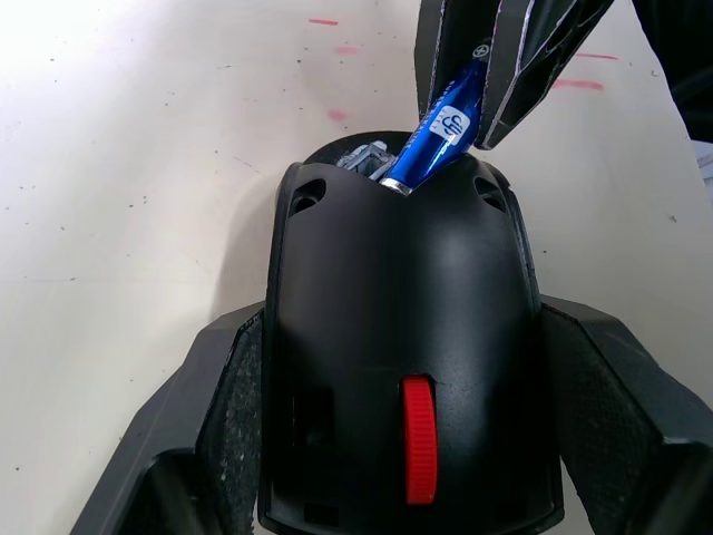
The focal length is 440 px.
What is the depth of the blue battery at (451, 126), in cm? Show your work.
Real span ≈ 1.2 cm
Edges: (430, 111), (472, 142)
Span in the image = √((472 - 430)² + (142 - 111)²) = 52 px
Depth = focal length × real span / span in the image = 440 × 1.2 / 52 = 10.2 cm
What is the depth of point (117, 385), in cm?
10.1
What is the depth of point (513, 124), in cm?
10.4
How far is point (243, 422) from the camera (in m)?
0.070
